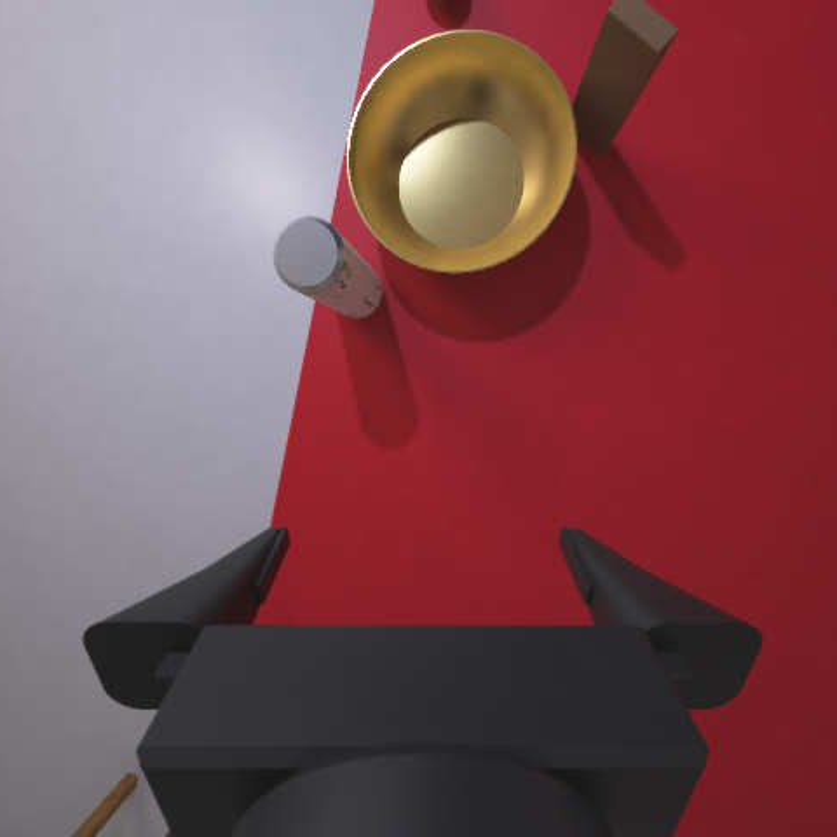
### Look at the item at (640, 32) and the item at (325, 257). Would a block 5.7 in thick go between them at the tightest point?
Yes

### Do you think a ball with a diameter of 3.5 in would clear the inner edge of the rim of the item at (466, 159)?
Yes

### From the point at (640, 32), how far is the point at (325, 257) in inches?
9.7 in

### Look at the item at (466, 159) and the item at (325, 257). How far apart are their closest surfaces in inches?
0.8 in

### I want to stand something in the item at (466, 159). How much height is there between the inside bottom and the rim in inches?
2.2 in

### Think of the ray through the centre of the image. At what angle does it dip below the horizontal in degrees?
81°

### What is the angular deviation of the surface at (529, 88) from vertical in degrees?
27°

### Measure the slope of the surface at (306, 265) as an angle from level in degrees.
0°

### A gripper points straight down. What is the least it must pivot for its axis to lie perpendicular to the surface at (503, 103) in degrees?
44°

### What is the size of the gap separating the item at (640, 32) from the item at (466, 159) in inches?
0.4 in

